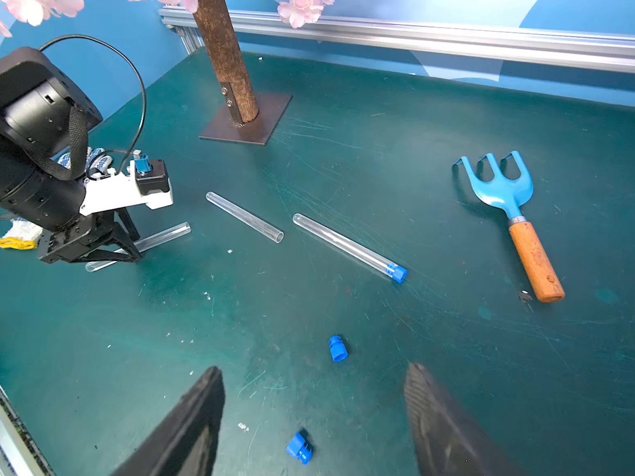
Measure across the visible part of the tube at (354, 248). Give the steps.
Actual size ≈ 16.7 cm
Opposite edges: (294, 214), (405, 277)
Size in pixels = sqrt((405 - 294)^2 + (277 - 214)^2) = 128 px
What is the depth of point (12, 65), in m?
0.215
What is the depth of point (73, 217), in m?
0.297
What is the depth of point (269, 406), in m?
0.269
